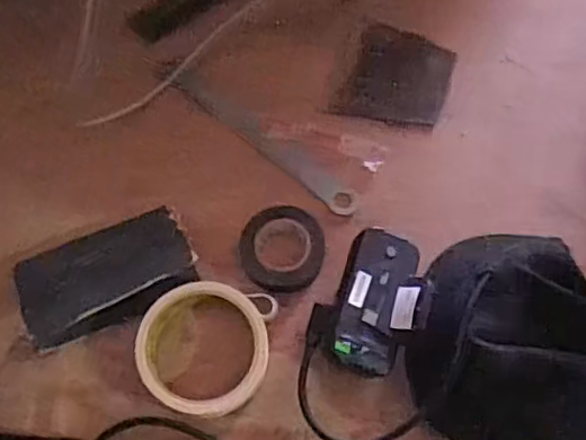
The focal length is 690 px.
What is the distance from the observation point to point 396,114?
1.947ft

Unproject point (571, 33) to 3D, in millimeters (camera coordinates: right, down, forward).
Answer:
(257, -172, 640)

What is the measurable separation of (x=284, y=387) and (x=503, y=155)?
0.261m

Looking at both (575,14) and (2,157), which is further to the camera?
(575,14)

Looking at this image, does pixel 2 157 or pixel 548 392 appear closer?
pixel 548 392

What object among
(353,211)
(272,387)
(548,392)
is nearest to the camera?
(548,392)

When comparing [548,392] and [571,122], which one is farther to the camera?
[571,122]

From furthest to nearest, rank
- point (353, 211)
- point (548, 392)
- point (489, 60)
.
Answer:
point (489, 60), point (353, 211), point (548, 392)

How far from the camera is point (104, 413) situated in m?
0.500

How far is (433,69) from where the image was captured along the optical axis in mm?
608

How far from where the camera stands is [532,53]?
0.630 m

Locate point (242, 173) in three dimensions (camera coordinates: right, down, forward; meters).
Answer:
(-0.042, -0.039, 0.572)

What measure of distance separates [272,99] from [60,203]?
0.200m

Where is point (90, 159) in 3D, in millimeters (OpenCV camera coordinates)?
(-171, -51, 576)

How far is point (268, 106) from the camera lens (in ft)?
1.952

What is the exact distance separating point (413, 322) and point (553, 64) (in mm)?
297

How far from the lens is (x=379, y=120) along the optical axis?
593mm

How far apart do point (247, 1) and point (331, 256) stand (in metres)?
0.256

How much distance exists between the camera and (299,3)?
2.070 ft

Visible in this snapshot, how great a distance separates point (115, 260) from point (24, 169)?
0.130m

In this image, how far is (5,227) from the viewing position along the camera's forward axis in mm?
556

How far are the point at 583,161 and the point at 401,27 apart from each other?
7.76 inches

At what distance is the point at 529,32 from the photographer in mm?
639
